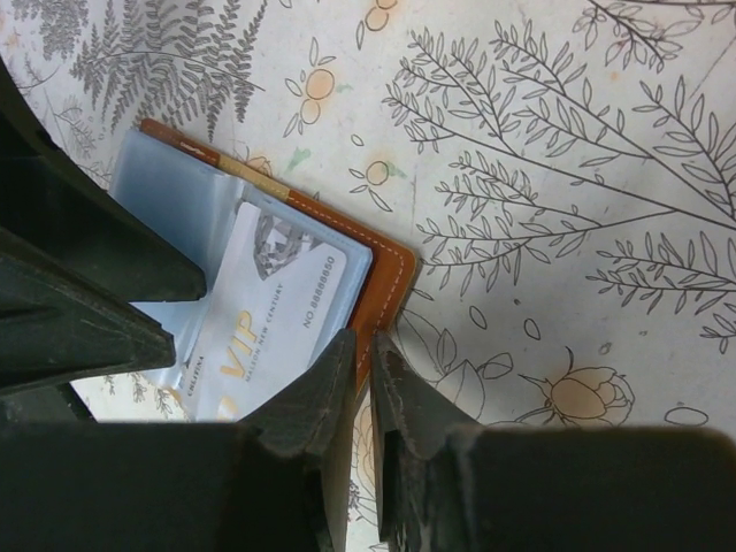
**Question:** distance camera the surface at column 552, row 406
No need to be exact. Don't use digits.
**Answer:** One hundred twenty-nine millimetres

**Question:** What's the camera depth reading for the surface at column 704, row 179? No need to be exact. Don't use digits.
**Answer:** One hundred thirteen millimetres

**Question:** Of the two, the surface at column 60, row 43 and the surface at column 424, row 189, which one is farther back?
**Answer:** The surface at column 60, row 43

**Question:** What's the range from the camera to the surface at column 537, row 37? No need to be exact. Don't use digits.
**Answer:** One hundred thirty-five millimetres

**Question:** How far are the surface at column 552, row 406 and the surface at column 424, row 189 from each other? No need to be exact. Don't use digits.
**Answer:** Seventy-two millimetres

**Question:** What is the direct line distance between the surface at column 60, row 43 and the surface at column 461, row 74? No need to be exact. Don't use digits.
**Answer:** Two hundred sixty-five millimetres

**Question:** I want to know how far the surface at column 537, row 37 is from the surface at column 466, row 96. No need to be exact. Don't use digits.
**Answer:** Twenty-four millimetres

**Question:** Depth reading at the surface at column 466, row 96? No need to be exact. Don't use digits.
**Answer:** One hundred forty-six millimetres

